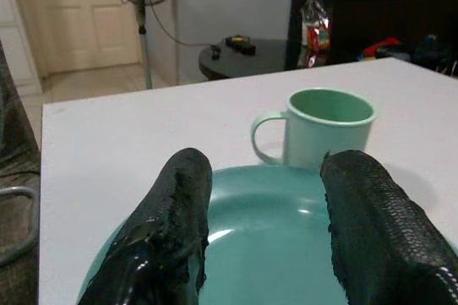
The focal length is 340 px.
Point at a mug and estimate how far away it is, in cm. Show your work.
Pixel: (323, 125)
Edges: (255, 120), (368, 134)
Size in pixels = sqrt((368 - 255)^2 + (134 - 120)^2) = 114 px
Real size ≈ 10.0 cm
Depth = focal length * real size / size in pixels = 340 * 10.0 / 114 = 29.8 cm
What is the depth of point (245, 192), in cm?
27.9
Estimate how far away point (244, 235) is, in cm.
26.5
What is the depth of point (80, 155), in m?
0.378
